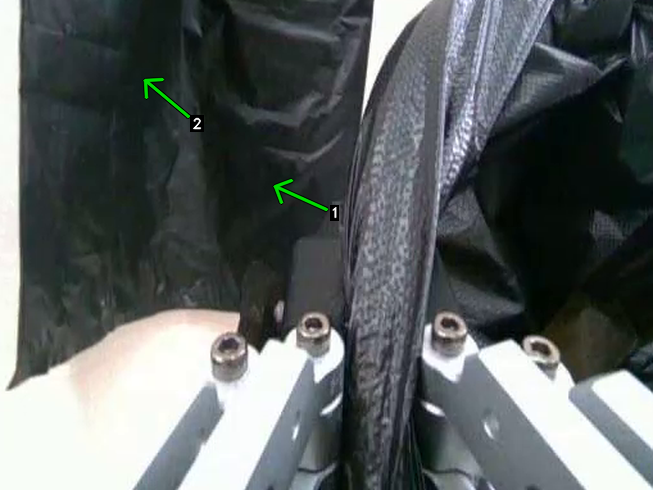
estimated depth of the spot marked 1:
38.8 cm
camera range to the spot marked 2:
31.4 cm
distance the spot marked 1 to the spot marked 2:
12.9 cm
